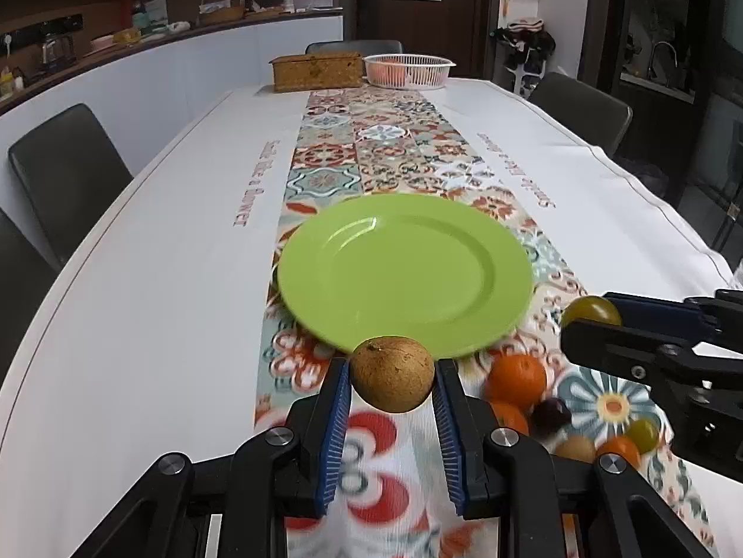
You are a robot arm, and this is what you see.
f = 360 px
In this image, is the brown fruit narrower than 16 mm? Answer yes or no. Answer: No.
In the actual world, the tabletop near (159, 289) is how far from the green plate near (404, 280) (millimetres)? Tell me briefly. Answer: Roughly 237 mm in a straight line.
I'd like the distance from the camera to the tabletop. Give it in millimetres. Answer in a sentence. Answer: The tabletop sits about 302 mm away.
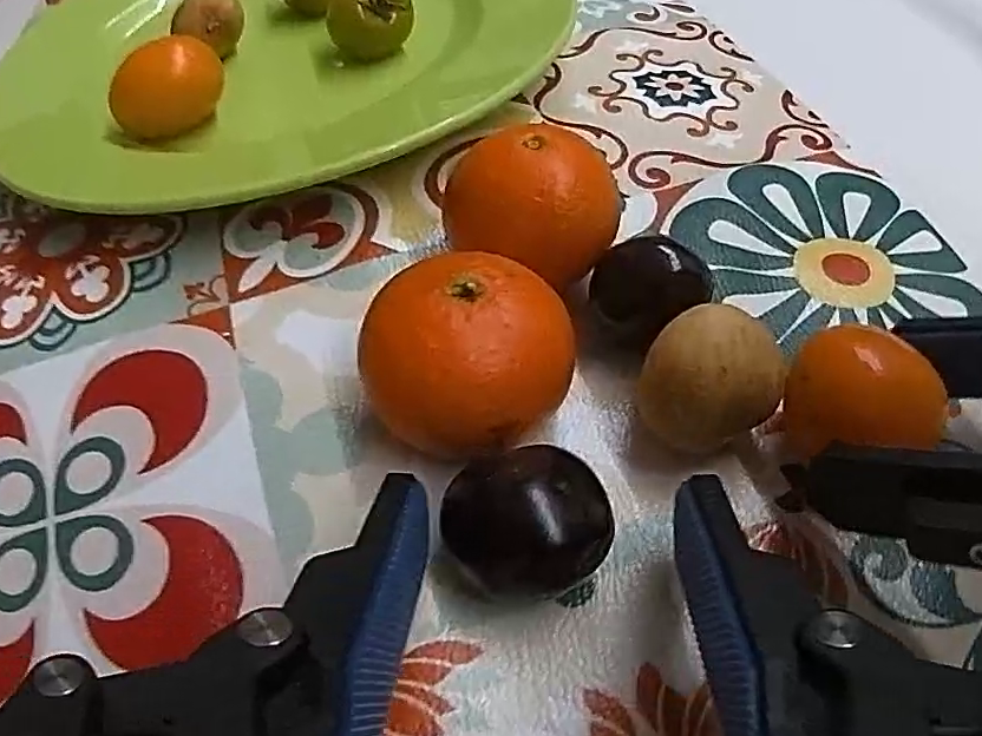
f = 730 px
In the actual world, the patterned worktop near (796, 4) is how far from the plum near (526, 531) (millimetres)? Tell me briefly. Answer: Roughly 275 mm in a straight line.
I'd like the distance from the camera to the patterned worktop. Give it in millimetres. Answer in a sentence. Answer: The patterned worktop sits about 293 mm away.
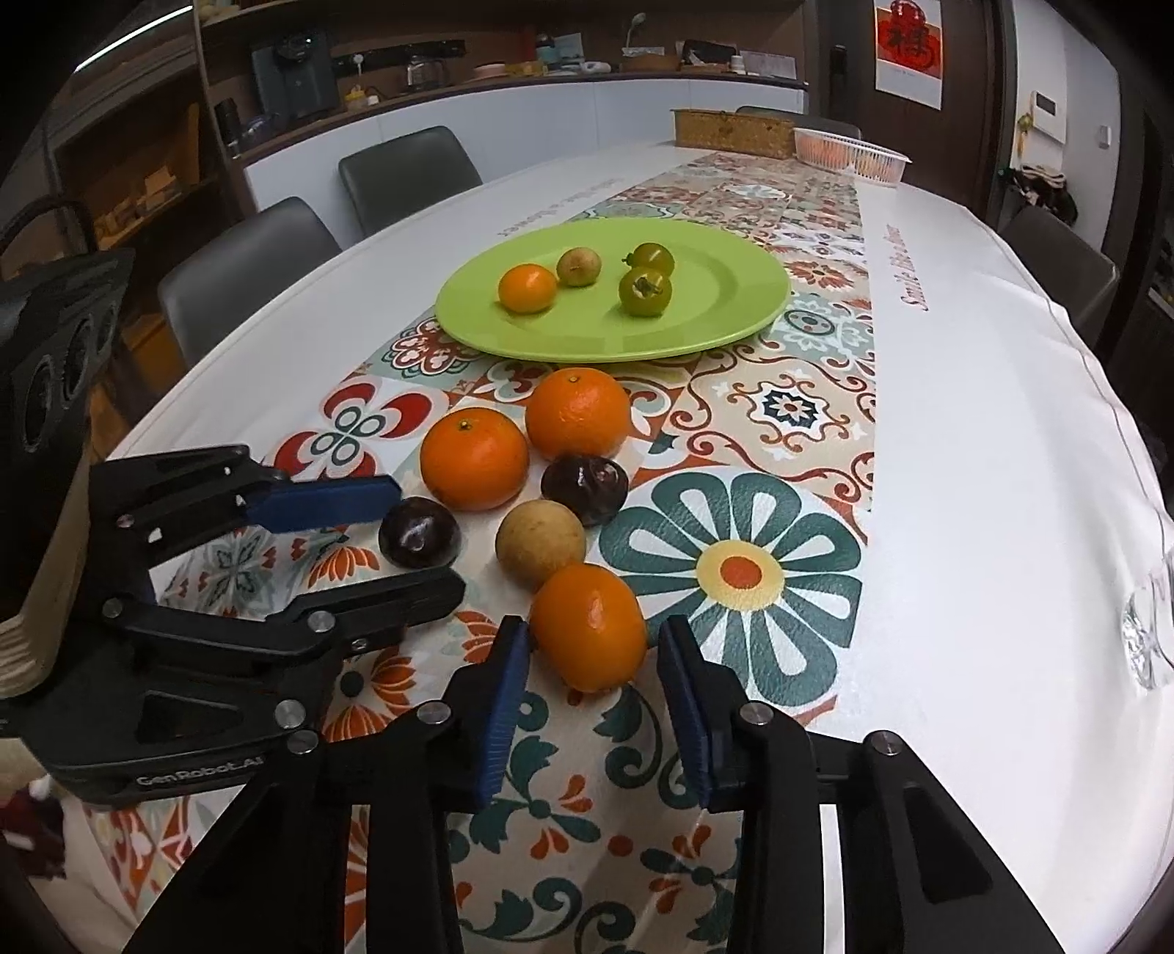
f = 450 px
In the actual world, the round green plate near (720, 294) is how far from the patterned tablecloth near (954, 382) (millimetres)? Tell me briefly. Answer: Roughly 155 mm in a straight line.
I'd like the distance from the camera to the mandarin. Give it in millimetres. Answer in a sentence. Answer: The mandarin sits about 106 mm away.
